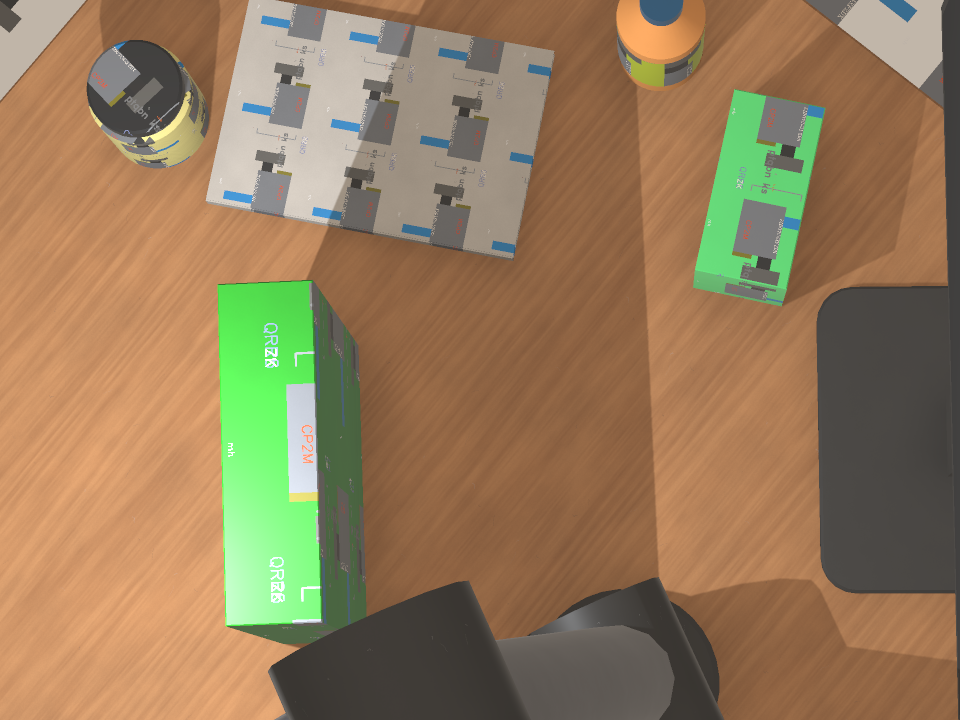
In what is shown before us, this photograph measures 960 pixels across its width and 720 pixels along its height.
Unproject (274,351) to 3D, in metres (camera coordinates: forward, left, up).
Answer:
(1.739, 0.128, 0.005)

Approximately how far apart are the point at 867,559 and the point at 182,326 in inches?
20.59

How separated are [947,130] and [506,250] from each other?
33.8 cm

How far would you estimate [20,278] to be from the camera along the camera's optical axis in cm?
204.8

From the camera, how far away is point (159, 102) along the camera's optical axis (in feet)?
6.392

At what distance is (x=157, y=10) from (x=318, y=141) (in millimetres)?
161

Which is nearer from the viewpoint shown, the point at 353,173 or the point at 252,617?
the point at 252,617

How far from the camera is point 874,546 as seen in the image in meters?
1.975

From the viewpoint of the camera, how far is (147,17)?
6.793ft

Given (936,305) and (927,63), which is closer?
(936,305)

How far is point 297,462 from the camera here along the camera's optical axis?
172.9 centimetres

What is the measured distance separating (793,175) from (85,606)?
1.948 feet

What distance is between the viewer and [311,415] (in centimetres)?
173.2

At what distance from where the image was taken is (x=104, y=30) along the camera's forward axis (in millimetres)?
2071

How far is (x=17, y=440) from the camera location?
6.664 feet

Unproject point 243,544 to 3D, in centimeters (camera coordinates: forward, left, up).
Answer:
(172.4, 14.6, -11.4)

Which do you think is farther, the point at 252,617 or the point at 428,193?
the point at 428,193
